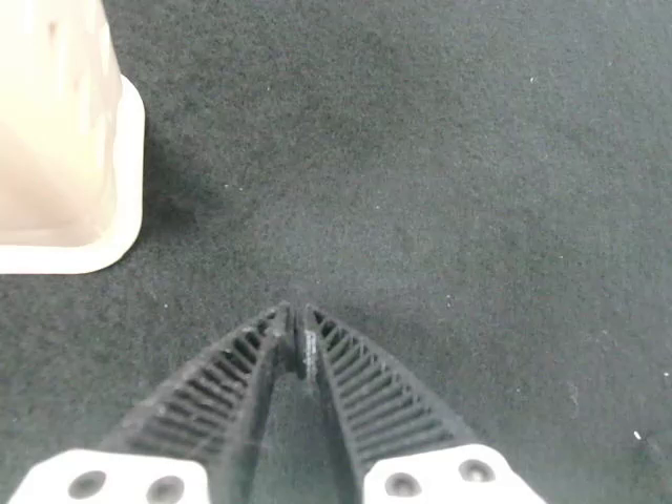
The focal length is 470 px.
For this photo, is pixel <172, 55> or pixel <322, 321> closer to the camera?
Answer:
pixel <322, 321>
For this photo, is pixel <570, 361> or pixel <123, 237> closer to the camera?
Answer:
pixel <123, 237>
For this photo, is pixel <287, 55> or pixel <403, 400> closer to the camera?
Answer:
pixel <403, 400>
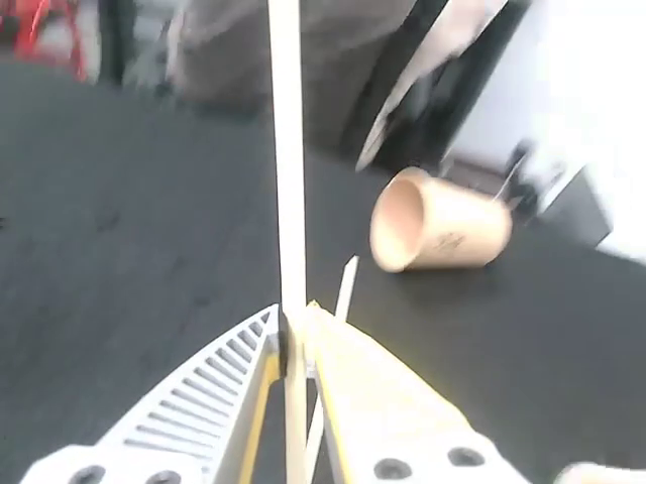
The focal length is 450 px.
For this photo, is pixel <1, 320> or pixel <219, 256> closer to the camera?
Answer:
pixel <1, 320>
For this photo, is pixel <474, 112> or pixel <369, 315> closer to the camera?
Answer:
pixel <369, 315>
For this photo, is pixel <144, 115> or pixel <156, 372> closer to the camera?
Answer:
pixel <156, 372>
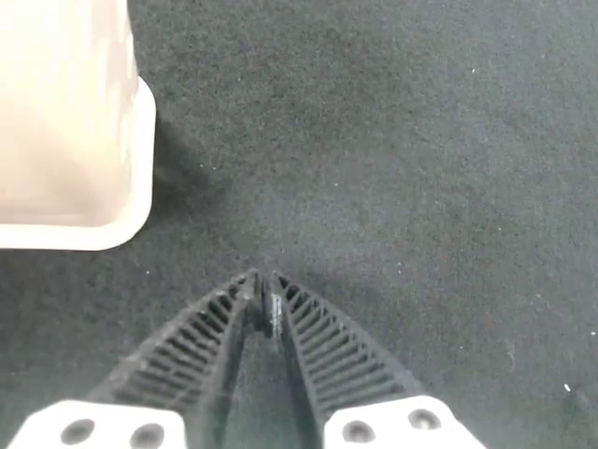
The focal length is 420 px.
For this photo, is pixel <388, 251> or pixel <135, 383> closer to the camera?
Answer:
pixel <135, 383>
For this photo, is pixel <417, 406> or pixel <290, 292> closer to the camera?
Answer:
pixel <417, 406>
